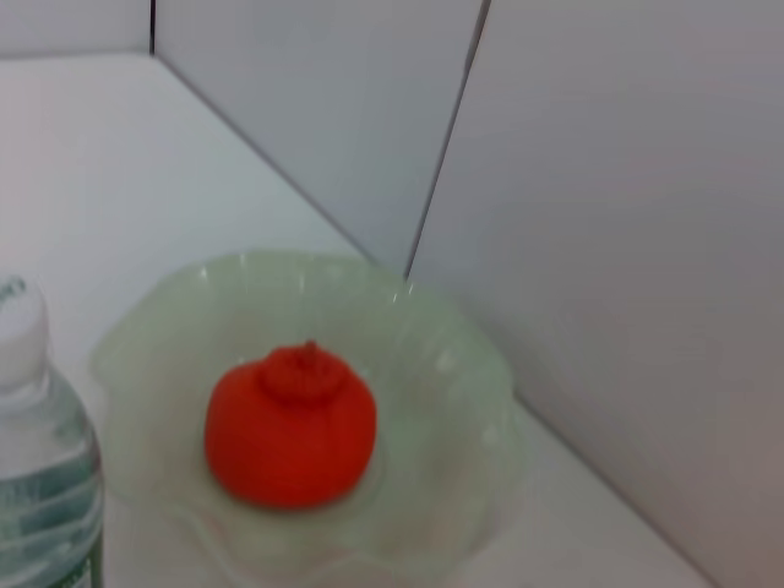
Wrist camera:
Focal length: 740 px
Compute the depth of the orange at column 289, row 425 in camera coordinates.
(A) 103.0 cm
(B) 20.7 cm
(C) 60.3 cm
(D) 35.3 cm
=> D
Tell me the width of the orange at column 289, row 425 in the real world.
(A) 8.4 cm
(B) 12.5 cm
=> A
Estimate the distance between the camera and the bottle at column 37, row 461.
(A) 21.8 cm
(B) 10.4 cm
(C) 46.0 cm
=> A
